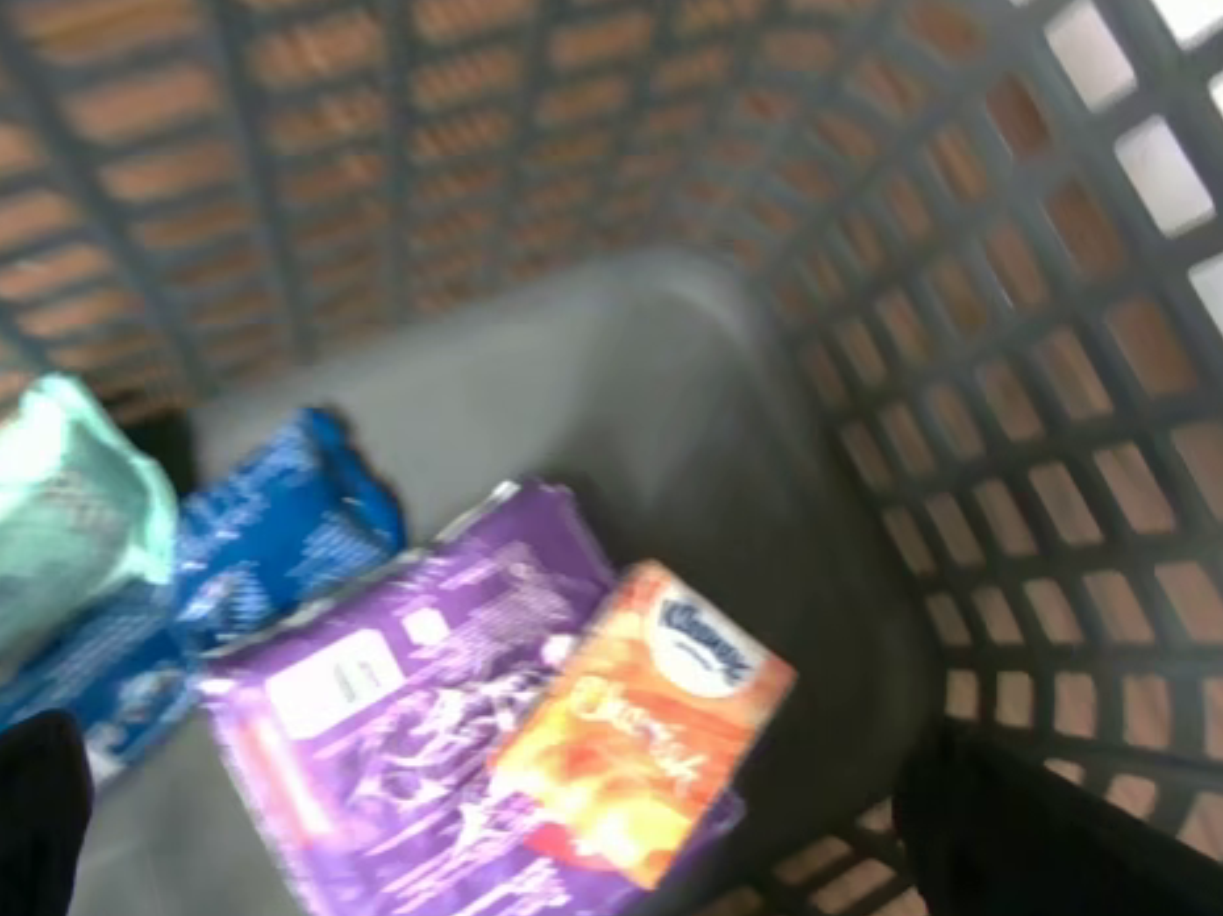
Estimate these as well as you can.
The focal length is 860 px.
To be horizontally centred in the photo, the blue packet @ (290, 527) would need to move right.
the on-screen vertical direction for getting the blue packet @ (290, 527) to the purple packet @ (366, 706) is down
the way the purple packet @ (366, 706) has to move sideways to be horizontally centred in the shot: right.
